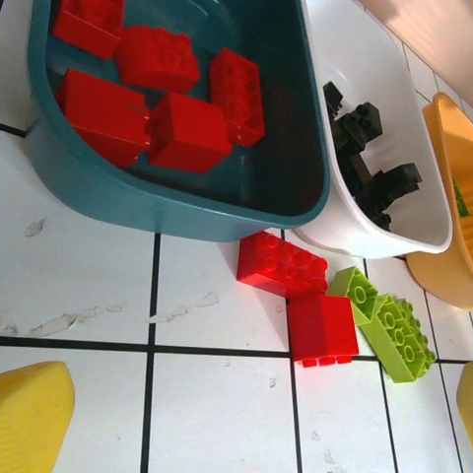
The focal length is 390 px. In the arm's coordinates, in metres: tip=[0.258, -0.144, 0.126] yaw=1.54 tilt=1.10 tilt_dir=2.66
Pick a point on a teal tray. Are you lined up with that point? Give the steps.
Teal tray: pixel (171, 212)
Where the gripper would land, going straight down: (91, 403)
Error right in the image ≈ 0.003 m
Error up in the image ≈ 0.077 m
Image right, in the arm's axes = (cos(yaw), sin(yaw)) = (cos(1.54), sin(1.54)) = (0.031, 1.000)
Image up, in the arm's axes = (-sin(yaw), cos(yaw)) = (-1.000, 0.031)
Move = error right * image right + error up * image up = 0.003 * (0.031, 1.000) + 0.077 * (-1.000, 0.031) = (-0.077, 0.005) m
New position = tip + move = (0.258, -0.144) + (-0.077, 0.005) = (0.181, -0.139) m
Distance to move = sqrt((-0.077)^2 + 0.005^2) = 0.077 m
Lined up (within 0.02 m)? 0.077 >= 0.02, so no
